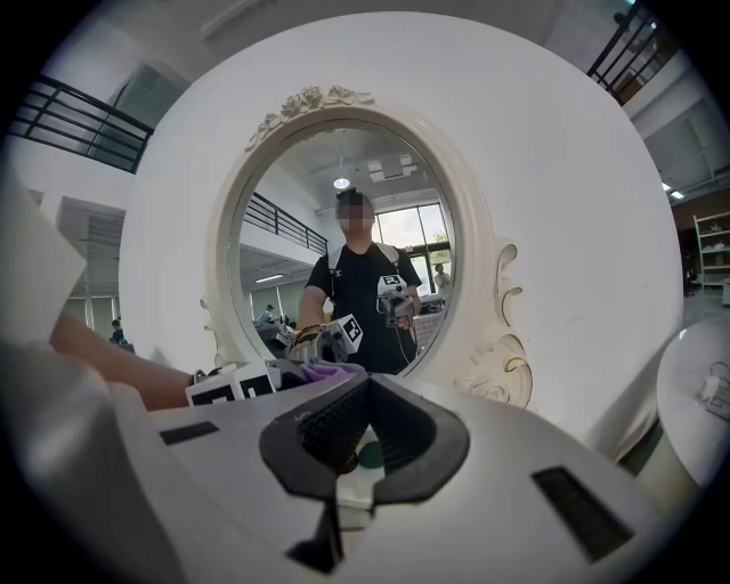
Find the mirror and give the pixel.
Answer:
[342,228]

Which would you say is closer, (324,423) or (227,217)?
(324,423)

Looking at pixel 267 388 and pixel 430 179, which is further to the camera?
pixel 430 179

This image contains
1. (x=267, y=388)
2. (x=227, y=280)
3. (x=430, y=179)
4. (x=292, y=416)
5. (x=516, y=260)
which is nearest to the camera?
(x=292, y=416)

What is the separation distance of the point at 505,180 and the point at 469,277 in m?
0.175

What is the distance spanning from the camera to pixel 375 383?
0.309ft

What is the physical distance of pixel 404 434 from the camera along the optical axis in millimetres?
69

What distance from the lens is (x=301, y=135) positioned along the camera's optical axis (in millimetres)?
306

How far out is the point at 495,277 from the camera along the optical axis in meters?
0.207

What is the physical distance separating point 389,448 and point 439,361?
16.3 centimetres

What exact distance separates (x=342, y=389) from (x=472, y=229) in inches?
9.57

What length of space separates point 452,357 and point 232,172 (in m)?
0.560

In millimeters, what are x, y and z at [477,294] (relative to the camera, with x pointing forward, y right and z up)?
(211, 147, -6)

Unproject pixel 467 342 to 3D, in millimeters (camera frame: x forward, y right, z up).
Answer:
(213, 135, -72)

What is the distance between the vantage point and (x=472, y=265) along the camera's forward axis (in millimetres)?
211

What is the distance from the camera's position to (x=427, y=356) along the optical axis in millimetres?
242

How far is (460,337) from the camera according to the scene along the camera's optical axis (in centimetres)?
21.4

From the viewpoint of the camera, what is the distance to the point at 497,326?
209 mm
